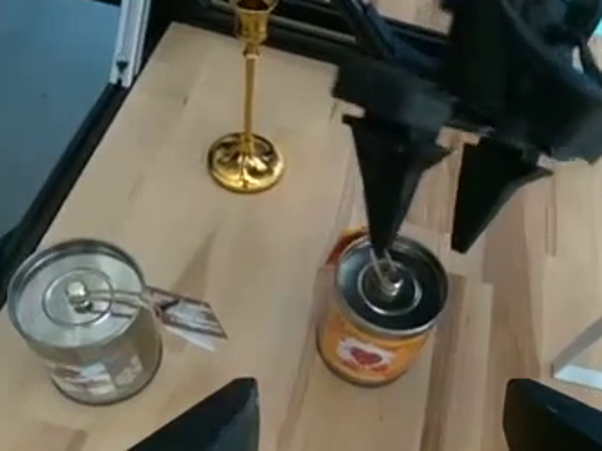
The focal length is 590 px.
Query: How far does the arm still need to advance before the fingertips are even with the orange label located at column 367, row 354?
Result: approximately 10.0 in
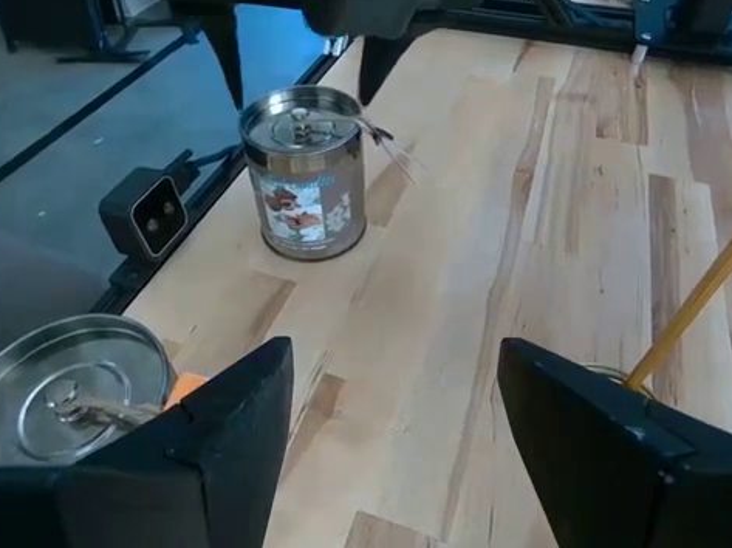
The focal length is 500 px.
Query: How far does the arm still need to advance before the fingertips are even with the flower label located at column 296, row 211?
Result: approximately 8.3 in
